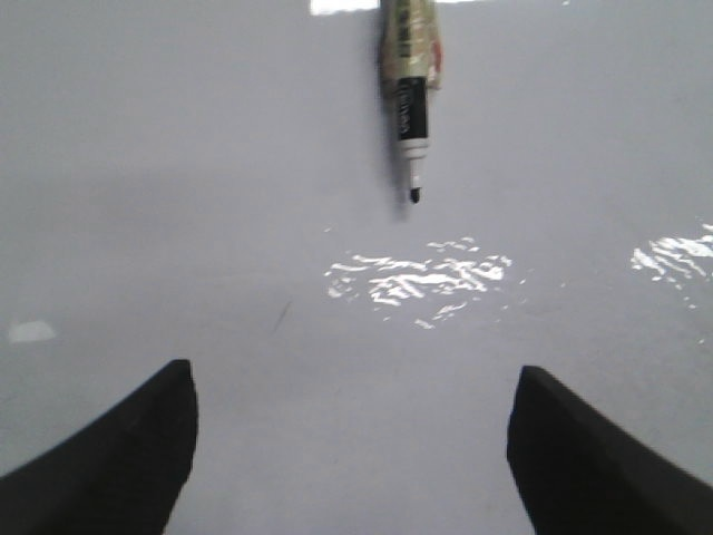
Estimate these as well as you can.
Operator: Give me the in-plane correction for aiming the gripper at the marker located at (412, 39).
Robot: 27 mm right, 71 mm up
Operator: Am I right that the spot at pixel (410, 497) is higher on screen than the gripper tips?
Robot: no
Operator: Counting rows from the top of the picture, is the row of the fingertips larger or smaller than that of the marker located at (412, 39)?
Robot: larger
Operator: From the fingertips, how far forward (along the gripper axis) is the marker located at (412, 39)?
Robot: around 164 mm
